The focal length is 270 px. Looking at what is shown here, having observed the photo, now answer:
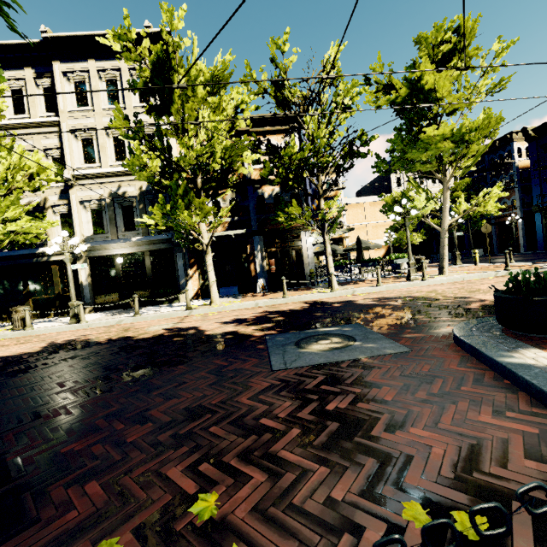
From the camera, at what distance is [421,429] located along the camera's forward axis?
2230 mm

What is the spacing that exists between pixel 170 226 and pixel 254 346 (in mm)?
7872

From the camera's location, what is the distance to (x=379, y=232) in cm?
3588

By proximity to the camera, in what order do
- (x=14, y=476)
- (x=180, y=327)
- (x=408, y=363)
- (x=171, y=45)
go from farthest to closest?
(x=171, y=45), (x=180, y=327), (x=408, y=363), (x=14, y=476)

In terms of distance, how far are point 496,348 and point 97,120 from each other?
18.6m

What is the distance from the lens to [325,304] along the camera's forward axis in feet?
30.3

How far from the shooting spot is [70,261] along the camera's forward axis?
10852 millimetres

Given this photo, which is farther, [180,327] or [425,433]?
[180,327]

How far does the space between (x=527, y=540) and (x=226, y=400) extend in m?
2.54

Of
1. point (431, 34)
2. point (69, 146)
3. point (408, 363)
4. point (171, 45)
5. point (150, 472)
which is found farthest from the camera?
point (69, 146)

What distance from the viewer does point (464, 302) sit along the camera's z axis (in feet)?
23.1

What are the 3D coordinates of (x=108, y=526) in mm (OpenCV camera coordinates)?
(-1002, 1543, 1665)

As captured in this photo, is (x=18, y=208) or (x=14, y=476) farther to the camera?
(x=18, y=208)

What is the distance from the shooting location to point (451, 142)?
1080 centimetres

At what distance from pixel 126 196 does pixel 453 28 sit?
53.3 ft

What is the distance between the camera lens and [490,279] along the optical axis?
34.9 feet

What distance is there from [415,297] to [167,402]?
25.5 feet

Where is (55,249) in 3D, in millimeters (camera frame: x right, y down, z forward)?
(-8109, -873, 10156)

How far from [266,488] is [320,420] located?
85 cm

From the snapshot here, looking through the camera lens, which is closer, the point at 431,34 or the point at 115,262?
the point at 431,34

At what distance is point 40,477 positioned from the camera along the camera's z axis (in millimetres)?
2191

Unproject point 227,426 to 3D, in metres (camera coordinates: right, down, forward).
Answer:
(-0.44, 1.45, 2.61)

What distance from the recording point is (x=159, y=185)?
38.2 ft
